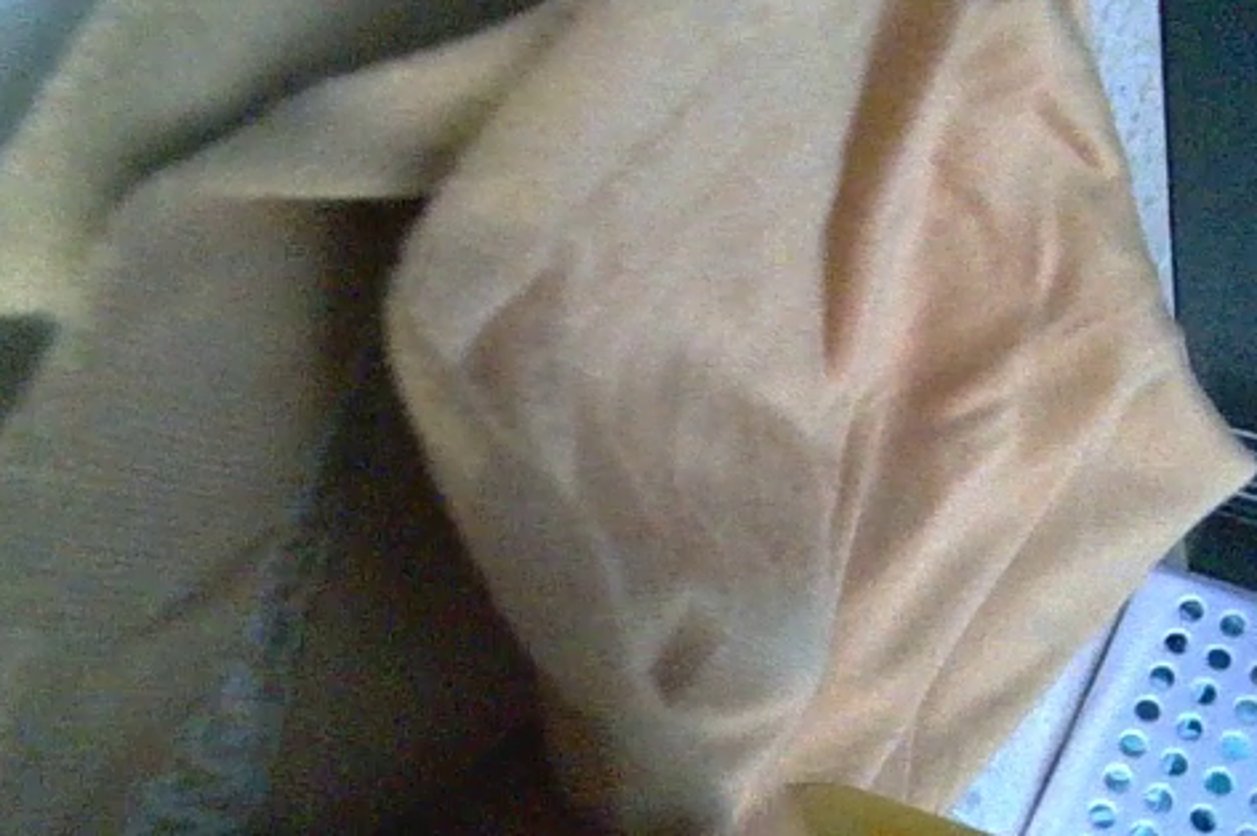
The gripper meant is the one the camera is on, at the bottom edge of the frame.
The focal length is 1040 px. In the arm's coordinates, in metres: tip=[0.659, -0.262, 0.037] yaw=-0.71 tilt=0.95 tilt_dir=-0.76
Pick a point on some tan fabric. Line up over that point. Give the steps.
Tan fabric: at (810, 414)
Spot straight below the gripper: (661, 831)
Error right in the image ≈ 0.050 m
Error up in the image ≈ 0.018 m
Image right, in the arm's axes = (cos(yaw), sin(yaw)) = (cos(-0.71), sin(-0.71)) = (0.758, -0.652)
Image up, in the arm's axes = (-sin(yaw), cos(yaw)) = (0.652, 0.758)
Move = error right · image right + error up · image up = 0.050 · (0.758, -0.652) + 0.018 · (0.652, 0.758) = (0.050, -0.019) m
Goal = tip + move = (0.659, -0.262) + (0.050, -0.019) = (0.709, -0.281) m
Length of the move = √(0.050² + (-0.019)²) = 0.053 m
Lined up before the move (within 0.02 m)? 0.053 ≥ 0.02, so no
